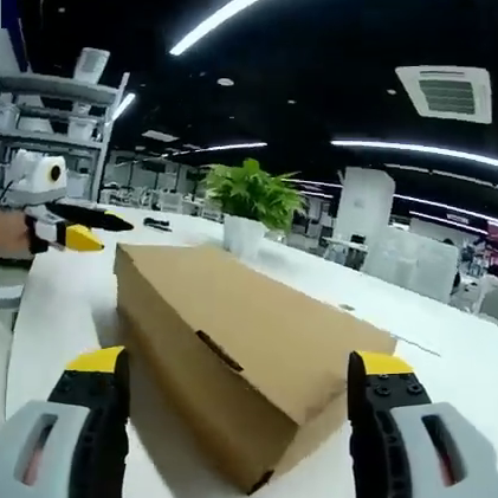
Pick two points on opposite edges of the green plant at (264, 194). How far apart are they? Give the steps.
True span ≈ 36.5 cm
Endpoints: (207, 174), (302, 208)
Span in the image = √((302 - 207)² + (208 - 174)²) = 101 px
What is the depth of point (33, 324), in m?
0.215
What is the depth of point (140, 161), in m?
5.337
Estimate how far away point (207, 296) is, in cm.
20.1
